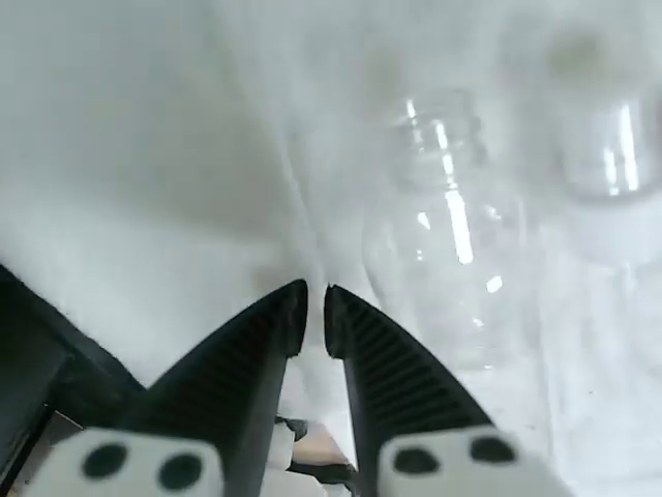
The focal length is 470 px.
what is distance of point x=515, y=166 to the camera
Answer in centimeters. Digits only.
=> 12.1
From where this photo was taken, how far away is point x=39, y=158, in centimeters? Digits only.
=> 12.9
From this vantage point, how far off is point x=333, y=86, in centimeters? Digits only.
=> 11.3
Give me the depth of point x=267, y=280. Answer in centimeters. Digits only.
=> 14.8
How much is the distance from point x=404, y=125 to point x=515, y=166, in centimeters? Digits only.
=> 3.1
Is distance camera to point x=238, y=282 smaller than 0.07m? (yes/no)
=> no
